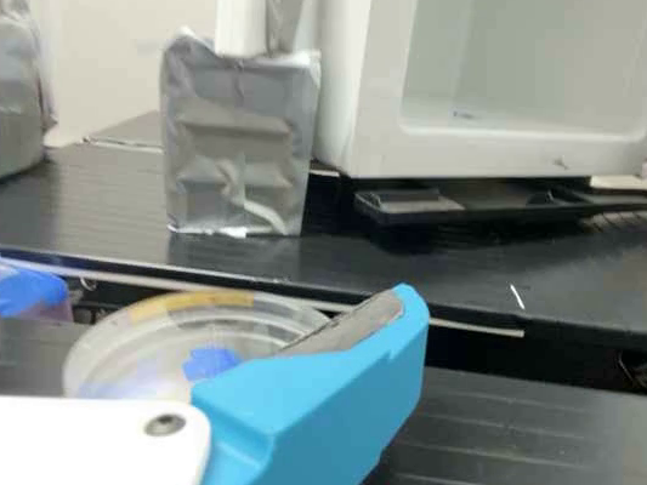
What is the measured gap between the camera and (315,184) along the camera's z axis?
479mm

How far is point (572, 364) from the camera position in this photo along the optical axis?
11.17 inches

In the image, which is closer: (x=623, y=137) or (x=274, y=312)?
(x=274, y=312)

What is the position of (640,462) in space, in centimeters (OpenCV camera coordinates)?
(10.7, 7.4, 17.9)

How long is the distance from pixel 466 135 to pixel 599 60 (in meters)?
0.221

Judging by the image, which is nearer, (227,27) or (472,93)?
(227,27)

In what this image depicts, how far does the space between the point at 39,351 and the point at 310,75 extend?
206 millimetres

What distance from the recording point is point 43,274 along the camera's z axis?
289mm

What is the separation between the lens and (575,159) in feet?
1.452

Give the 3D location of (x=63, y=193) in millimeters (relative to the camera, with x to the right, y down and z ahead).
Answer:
(-192, -37, 400)

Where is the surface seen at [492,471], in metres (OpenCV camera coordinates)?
(0.053, 0.072, 0.169)

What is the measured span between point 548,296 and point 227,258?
0.187 m

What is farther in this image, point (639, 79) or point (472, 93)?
point (472, 93)

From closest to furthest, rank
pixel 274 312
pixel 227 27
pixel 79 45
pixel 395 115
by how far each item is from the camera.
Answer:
pixel 274 312 < pixel 227 27 < pixel 395 115 < pixel 79 45

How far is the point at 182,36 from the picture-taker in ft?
0.999

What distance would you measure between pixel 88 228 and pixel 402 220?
0.653 ft

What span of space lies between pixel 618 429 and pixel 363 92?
0.757ft

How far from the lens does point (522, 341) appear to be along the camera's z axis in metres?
0.283

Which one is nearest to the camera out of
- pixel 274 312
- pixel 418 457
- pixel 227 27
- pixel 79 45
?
pixel 418 457

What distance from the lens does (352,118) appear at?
0.341 m

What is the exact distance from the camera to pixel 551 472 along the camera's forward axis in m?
0.171

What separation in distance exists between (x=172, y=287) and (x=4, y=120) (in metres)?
0.221

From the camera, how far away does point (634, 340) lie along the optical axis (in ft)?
0.887
